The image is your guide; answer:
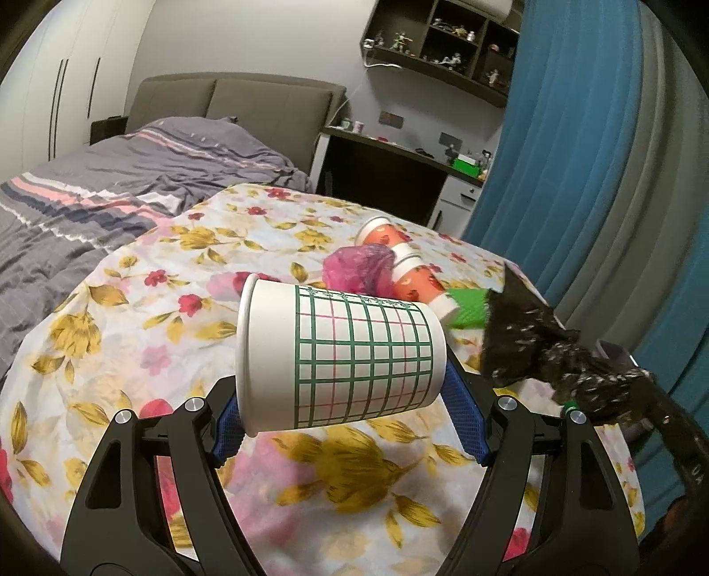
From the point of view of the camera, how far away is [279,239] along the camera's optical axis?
1.310 feet

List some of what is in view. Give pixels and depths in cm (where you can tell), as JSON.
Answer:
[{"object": "pink plastic bag", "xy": [359, 266], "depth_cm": 26.3}, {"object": "grey striped duvet", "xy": [89, 195]}, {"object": "green grid", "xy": [341, 359], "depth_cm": 8.3}, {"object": "floral cloth", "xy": [146, 319], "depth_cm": 19.7}]

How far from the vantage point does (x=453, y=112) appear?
5.161ft

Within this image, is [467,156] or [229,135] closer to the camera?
[229,135]

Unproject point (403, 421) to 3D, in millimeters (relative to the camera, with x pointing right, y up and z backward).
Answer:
(43, -115, -199)

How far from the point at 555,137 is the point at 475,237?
0.687 meters

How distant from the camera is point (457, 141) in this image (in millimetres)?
1681

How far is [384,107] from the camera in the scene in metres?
1.607

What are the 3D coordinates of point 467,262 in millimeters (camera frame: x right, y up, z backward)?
(258, 46, -563)

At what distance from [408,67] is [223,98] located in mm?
1288

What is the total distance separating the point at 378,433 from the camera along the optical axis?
185 millimetres

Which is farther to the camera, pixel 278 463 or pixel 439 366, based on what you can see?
pixel 278 463

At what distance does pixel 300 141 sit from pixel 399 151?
0.616 metres

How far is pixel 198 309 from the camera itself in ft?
0.763

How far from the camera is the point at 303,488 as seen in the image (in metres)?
0.133

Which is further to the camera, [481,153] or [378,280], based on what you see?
[481,153]

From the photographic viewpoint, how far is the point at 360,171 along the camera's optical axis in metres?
1.599

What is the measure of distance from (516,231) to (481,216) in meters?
0.349
